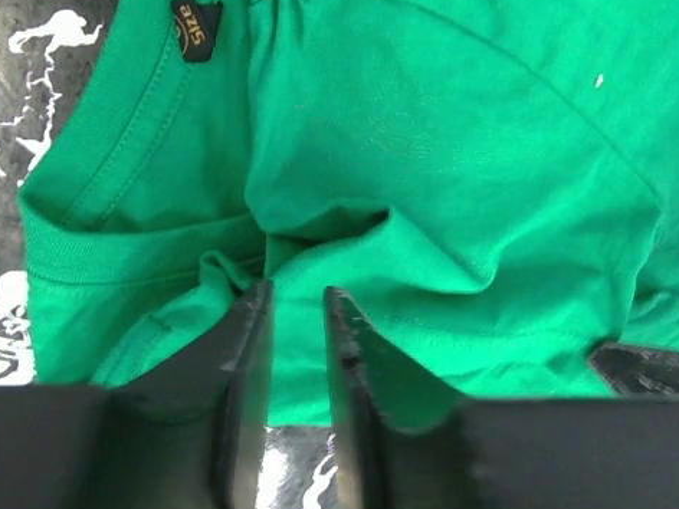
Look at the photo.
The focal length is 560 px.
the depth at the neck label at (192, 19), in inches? 5.9
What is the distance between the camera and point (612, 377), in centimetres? 23.6
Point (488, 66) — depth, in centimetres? 19.0
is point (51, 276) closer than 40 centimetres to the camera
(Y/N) Y.
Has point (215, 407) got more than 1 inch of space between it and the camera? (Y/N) Y.
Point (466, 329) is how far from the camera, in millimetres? 210
